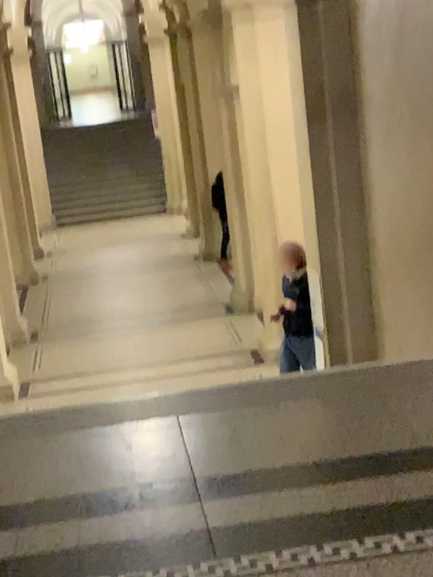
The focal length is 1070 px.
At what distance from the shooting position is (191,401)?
4.26 metres

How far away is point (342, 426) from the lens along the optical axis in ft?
12.9

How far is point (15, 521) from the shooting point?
3.41 metres

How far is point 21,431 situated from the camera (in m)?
4.18

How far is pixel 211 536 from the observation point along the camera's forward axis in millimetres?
3112
